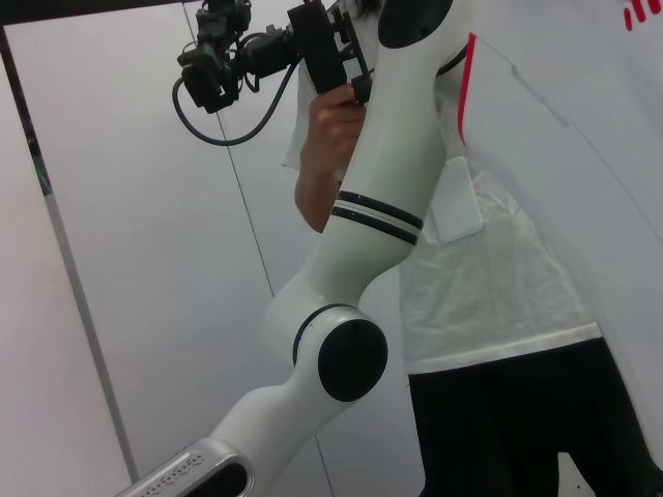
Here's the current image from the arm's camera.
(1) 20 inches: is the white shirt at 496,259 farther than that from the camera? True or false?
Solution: True
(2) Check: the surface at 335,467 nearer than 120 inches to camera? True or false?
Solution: True
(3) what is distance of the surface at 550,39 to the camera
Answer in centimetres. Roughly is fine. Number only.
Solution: 31
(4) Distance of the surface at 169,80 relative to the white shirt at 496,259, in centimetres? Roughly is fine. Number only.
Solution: 96
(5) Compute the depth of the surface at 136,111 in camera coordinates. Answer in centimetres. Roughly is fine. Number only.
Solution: 145
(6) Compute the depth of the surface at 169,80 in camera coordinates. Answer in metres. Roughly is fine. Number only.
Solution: 1.49
